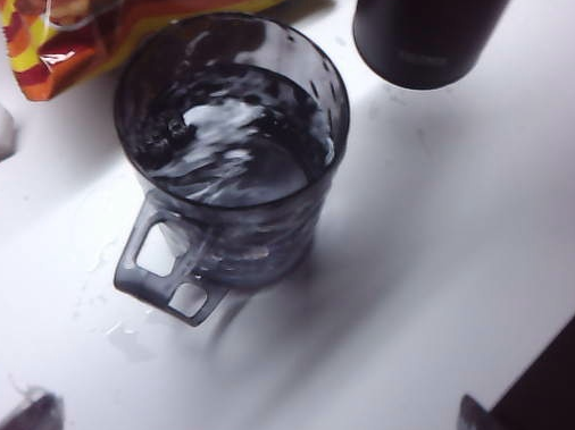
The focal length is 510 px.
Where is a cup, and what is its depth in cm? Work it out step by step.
Location: (232, 106)
Edges: (231, 13), (231, 287)
Apparent span = 287 - 13 = 274 px
Physical span ≈ 11.6 cm
Depth = focal length * physical span / apparent span = 510 * 11.6 / 274 = 21.6 cm
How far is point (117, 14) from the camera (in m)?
0.234
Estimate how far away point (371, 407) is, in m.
0.225
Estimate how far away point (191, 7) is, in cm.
26.0
